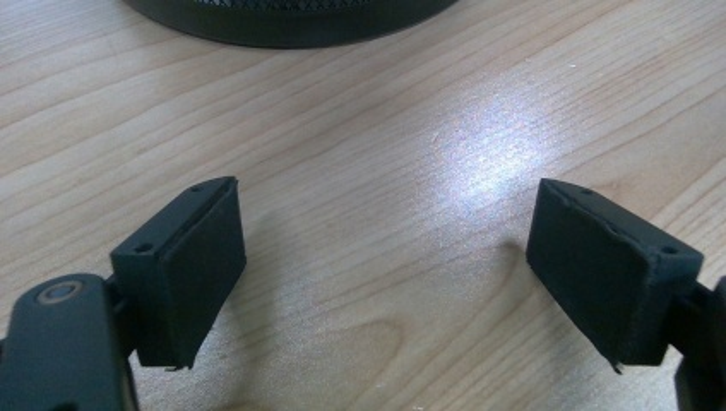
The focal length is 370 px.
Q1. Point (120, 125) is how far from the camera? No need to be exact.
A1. 12 cm.

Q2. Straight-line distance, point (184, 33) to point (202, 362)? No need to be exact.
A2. 11 cm.

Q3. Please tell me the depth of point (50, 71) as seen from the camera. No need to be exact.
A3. 13 cm.

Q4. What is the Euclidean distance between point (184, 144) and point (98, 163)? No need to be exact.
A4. 3 cm.

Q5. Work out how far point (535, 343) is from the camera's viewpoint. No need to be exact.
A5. 9 cm.

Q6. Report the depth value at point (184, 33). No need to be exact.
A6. 14 cm.

